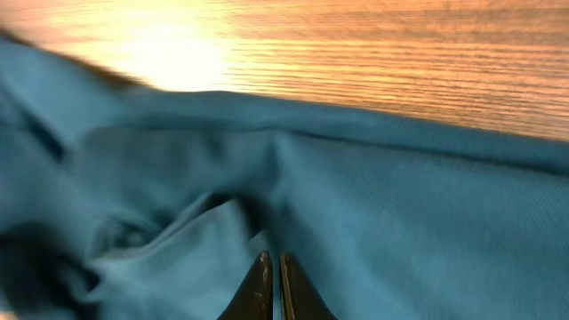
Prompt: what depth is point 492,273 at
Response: 120 mm

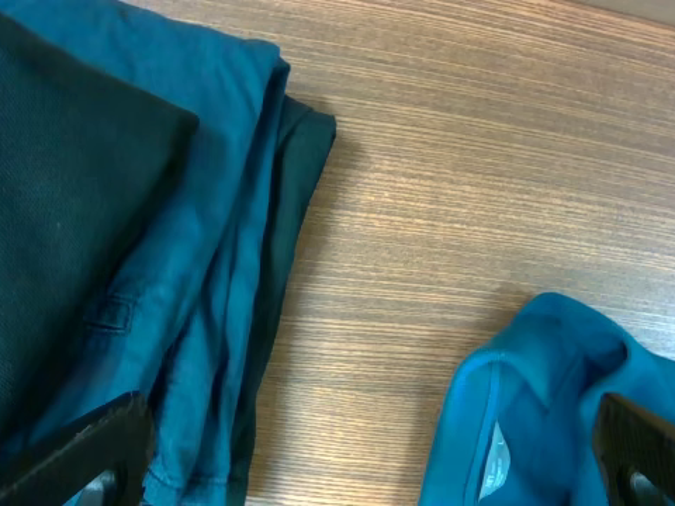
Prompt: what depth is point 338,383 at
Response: 275 mm

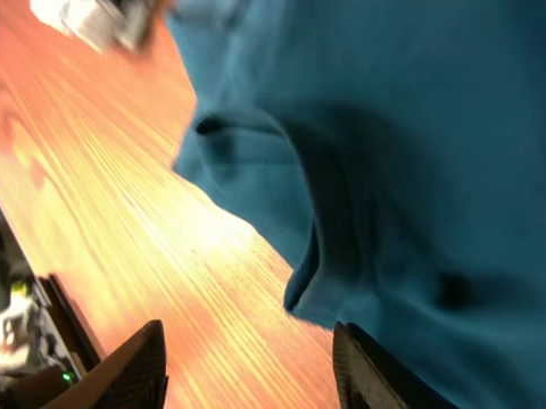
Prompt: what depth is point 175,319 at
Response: 296 mm

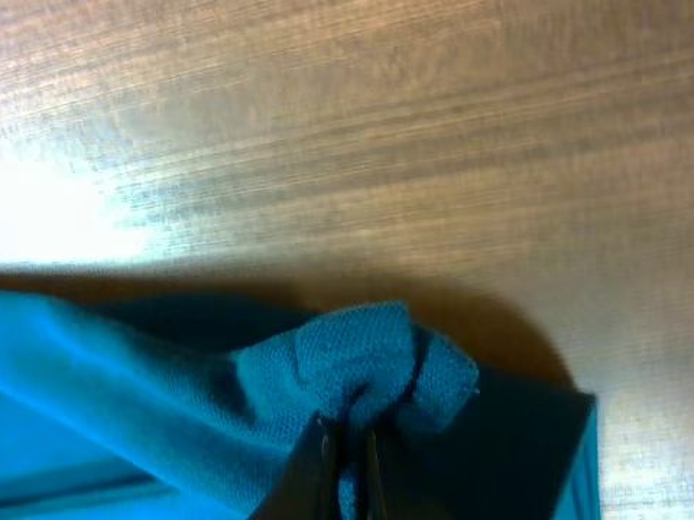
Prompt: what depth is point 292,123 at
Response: 190 mm

